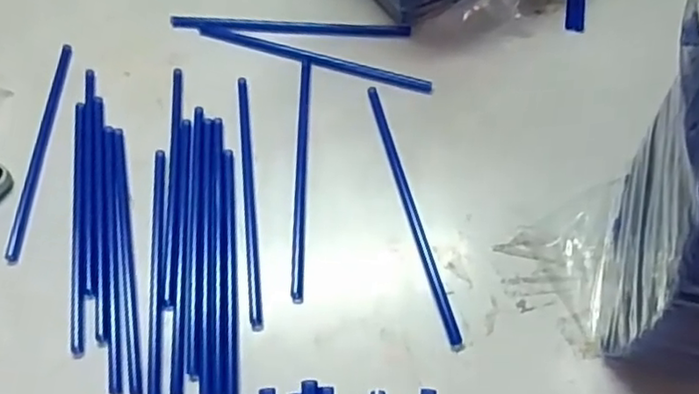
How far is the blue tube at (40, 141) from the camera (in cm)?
57.7
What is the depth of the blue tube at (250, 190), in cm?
52.6
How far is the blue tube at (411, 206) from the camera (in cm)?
50.2
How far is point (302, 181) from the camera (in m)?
0.534
